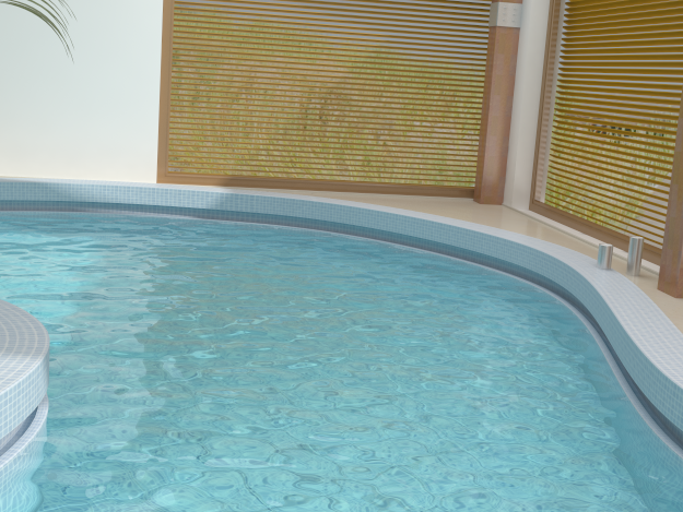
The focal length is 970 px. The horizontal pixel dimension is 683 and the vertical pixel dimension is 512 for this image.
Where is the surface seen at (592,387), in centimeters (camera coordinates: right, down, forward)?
(152, 79, 585)

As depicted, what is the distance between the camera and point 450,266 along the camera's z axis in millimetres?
9292

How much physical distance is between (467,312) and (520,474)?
10.1 feet

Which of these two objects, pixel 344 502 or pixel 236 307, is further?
pixel 236 307

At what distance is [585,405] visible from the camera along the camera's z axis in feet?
18.0

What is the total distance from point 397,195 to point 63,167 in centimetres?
409

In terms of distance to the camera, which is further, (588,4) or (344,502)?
(588,4)

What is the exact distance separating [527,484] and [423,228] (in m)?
5.78

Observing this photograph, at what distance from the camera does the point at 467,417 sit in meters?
5.18

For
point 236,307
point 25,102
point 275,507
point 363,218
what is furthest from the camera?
point 25,102

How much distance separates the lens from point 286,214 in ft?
35.8

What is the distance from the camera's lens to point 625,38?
33.1 feet

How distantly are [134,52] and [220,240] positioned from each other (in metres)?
3.02

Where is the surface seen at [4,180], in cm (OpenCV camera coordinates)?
(-370, -83, 1067)

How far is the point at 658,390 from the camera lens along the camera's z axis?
5.11 metres

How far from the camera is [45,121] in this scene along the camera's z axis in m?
11.4

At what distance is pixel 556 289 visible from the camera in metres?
8.45

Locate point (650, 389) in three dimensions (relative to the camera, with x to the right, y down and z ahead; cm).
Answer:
(167, 72, 524)

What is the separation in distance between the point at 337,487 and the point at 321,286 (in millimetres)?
3939

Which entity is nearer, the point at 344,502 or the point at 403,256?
the point at 344,502

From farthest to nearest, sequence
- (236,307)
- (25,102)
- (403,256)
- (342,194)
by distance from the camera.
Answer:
(342,194) > (25,102) > (403,256) > (236,307)

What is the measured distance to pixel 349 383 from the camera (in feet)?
18.4

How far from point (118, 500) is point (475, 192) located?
8.98m
